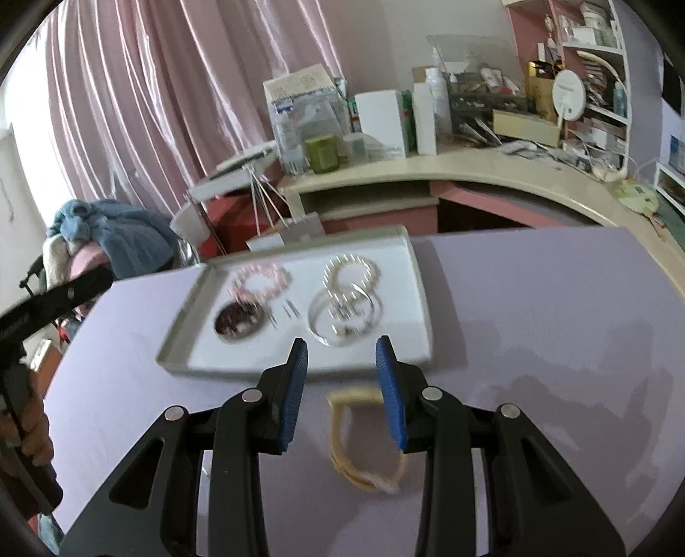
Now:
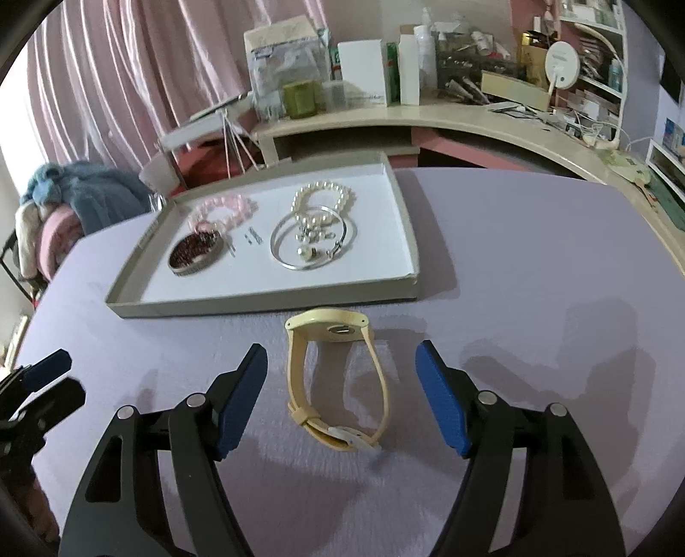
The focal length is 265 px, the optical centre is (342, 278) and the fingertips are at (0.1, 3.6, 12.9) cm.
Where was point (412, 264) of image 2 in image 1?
[428, 342]
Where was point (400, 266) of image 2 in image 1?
[418, 342]
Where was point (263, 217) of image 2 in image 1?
[298, 289]
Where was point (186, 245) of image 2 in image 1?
[229, 313]
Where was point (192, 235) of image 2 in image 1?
[234, 304]
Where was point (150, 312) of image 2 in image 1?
[198, 372]
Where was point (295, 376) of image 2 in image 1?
[335, 436]
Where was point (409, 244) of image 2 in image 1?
[426, 322]
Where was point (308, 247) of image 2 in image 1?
[341, 325]
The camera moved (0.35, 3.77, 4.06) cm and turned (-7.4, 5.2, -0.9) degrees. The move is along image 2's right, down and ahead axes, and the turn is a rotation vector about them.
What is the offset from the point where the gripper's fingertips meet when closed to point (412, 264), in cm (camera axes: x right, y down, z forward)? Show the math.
Match in image 1: (428, 342)
Lens distortion: too large to triangulate
Estimated depth: about 17.4 cm
Right of the camera: about 4.8 cm
Down from the camera: about -1.0 cm
Offset = (right, down, depth) - fingertips = (4.8, -1.0, 17.4) - (0.1, 3.6, 12.9) = (4.7, -4.6, 4.5) cm
Between the fingers? no
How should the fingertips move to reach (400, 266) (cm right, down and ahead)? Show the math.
Match in image 1: (418, 342)
Lens distortion: too large to triangulate
Estimated depth: about 19.8 cm
Right of the camera = (x - centre x) * depth / focal length = (400 - 342) * 19.8 / 265 = 4.3 cm
Down from the camera = (y - centre y) * depth / focal length = (266 - 278) * 19.8 / 265 = -0.9 cm
Offset = (right, down, depth) - fingertips = (4.3, -0.9, 19.8) - (0.1, 3.6, 12.9) = (4.2, -4.5, 6.9) cm
Between the fingers? no
